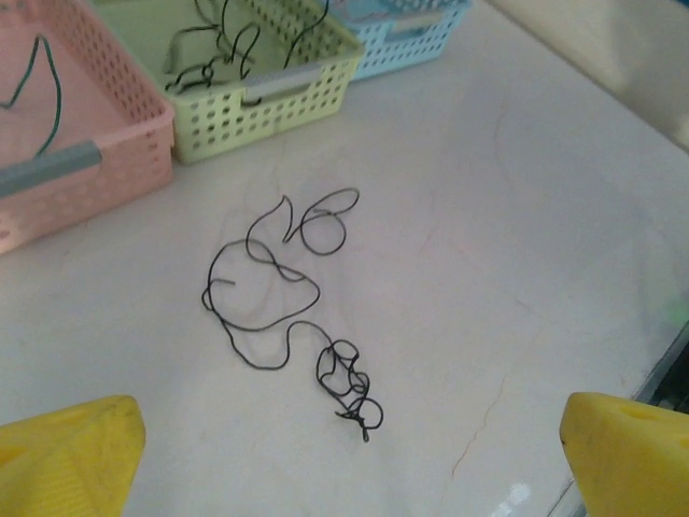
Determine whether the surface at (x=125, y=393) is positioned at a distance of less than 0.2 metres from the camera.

no

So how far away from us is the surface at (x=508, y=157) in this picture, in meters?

It's roughly 0.507 metres from the lens.

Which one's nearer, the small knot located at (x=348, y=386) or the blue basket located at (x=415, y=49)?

The small knot is nearer the lens.

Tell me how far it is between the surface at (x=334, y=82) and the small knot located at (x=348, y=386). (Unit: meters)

About 0.298 metres, straight-line.

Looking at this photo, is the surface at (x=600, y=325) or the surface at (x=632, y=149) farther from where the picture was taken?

Farther: the surface at (x=632, y=149)

